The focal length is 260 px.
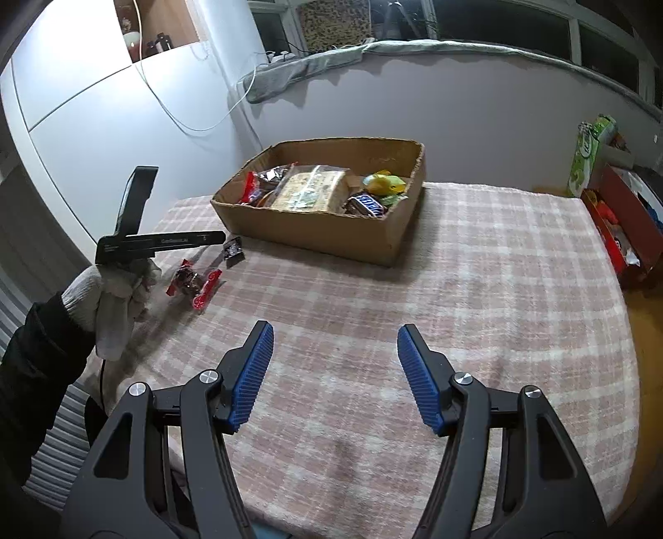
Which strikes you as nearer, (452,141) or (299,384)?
(299,384)

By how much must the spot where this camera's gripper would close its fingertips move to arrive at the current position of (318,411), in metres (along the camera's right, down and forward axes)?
(-0.012, 0.077, 0.041)

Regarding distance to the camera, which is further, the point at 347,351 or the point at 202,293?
the point at 202,293

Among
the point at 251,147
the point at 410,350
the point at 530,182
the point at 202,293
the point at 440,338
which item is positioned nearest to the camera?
the point at 410,350

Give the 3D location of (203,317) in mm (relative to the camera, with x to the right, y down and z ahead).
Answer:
(-149, 63, 263)

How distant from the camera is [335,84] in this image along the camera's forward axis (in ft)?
1.956

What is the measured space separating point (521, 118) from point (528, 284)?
0.616m

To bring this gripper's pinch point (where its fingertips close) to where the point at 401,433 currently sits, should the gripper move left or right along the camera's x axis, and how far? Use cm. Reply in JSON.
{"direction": "right", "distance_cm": 4.7}

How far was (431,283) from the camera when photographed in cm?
22.4

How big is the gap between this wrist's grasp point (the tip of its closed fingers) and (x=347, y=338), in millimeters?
85

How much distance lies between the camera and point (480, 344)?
0.172m

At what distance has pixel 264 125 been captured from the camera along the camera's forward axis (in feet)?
2.460

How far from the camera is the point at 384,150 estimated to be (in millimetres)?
325

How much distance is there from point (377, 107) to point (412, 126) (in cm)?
11.2

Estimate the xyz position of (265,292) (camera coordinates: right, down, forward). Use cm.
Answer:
(-7.2, 3.3, 26.7)

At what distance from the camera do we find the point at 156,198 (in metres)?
0.502

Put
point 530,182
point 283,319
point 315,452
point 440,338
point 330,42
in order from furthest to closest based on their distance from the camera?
point 330,42 → point 530,182 → point 283,319 → point 440,338 → point 315,452

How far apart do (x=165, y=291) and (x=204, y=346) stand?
139 millimetres

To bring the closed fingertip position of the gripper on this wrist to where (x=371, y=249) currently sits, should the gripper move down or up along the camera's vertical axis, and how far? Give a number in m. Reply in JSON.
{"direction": "up", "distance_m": 0.048}

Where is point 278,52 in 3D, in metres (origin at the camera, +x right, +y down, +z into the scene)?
(-0.232, -0.899, 0.808)

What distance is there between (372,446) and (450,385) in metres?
0.116

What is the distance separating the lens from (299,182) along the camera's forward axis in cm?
32.4

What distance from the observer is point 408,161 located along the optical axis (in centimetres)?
31.7

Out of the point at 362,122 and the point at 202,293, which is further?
the point at 362,122

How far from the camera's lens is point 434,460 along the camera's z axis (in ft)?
0.404

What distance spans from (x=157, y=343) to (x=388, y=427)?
0.897ft

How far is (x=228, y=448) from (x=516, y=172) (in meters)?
0.913
